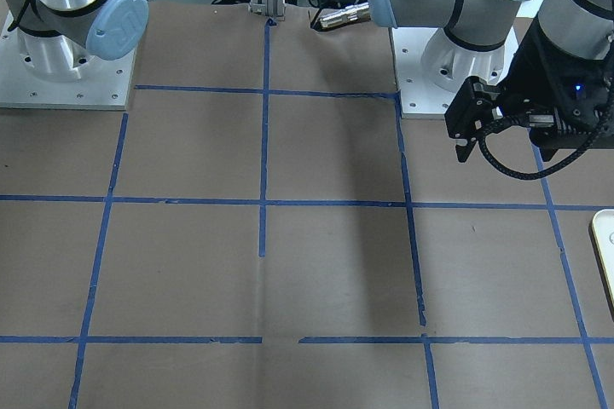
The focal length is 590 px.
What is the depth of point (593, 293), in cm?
91.3
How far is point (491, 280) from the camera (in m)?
0.919
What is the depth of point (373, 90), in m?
1.101
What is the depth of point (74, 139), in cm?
101.8
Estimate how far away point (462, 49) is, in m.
1.039
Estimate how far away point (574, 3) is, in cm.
43.1
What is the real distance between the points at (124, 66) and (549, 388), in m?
0.895
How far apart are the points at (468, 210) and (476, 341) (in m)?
0.231
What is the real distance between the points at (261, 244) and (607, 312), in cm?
53.8
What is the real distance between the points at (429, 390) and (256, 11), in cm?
80.1
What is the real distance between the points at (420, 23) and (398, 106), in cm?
15.7
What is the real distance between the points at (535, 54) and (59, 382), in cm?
70.1
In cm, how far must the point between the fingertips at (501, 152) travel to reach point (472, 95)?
11.9
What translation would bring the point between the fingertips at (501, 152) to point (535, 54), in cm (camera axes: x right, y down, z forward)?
-2.1, -5.6, -14.7
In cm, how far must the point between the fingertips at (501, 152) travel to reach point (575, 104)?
17.9
